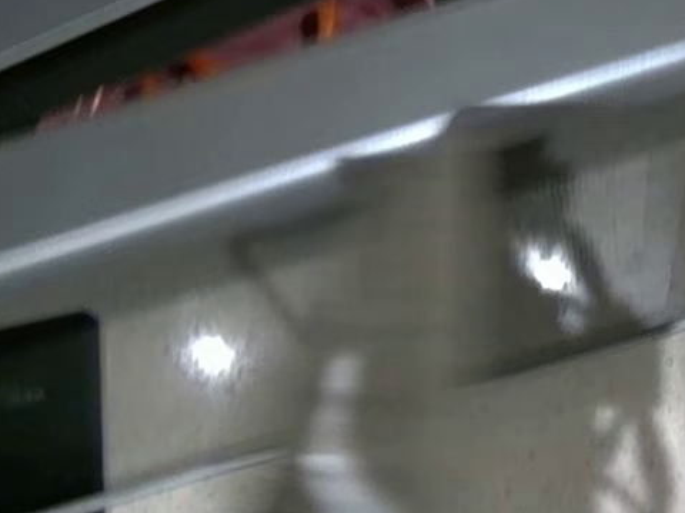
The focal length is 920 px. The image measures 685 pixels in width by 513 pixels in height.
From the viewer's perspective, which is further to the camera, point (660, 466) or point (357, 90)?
point (660, 466)

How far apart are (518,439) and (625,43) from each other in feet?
0.970

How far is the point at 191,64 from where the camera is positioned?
230 mm

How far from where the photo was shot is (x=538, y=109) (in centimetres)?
17.0

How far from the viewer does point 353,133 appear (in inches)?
6.91

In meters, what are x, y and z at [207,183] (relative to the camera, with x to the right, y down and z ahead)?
(-0.025, -0.014, 0.183)

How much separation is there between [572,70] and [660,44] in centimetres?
1.8

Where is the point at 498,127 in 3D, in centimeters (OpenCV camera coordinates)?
(3.0, -2.5, 17.1)

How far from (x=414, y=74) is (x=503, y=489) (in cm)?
29.4

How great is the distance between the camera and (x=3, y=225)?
20.0 centimetres

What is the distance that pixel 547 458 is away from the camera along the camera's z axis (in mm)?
427

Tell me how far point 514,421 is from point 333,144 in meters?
0.290

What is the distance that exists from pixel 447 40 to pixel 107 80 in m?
0.093

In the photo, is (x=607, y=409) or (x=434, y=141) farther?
(x=607, y=409)

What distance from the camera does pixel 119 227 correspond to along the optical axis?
0.189 m

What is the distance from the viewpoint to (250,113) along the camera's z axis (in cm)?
18.5

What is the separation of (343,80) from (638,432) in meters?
0.304

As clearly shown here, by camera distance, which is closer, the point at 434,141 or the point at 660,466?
the point at 434,141

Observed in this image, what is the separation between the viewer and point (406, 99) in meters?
0.175

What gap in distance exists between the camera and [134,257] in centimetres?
18.9

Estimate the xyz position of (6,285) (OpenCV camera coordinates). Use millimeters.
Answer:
(-66, 5, 195)
